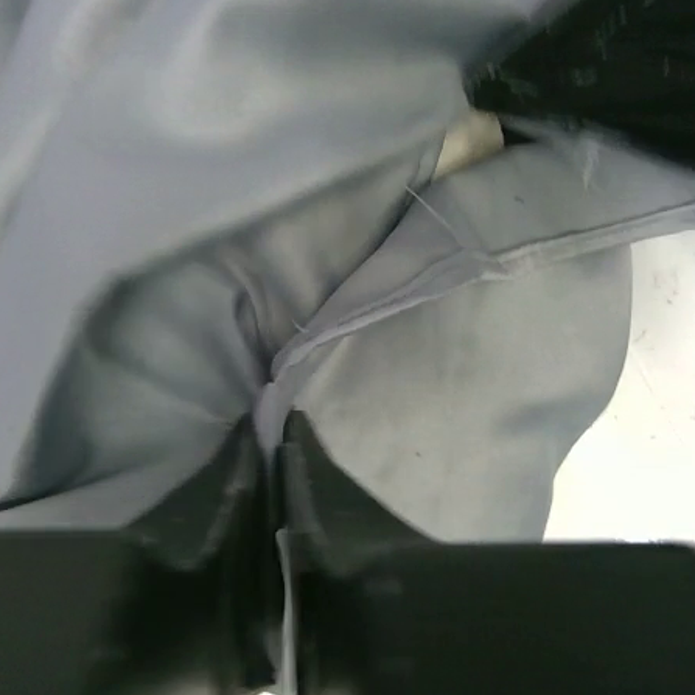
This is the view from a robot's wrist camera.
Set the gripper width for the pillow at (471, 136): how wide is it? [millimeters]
Close to 12 millimeters.

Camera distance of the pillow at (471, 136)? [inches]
Roughly 7.1 inches.

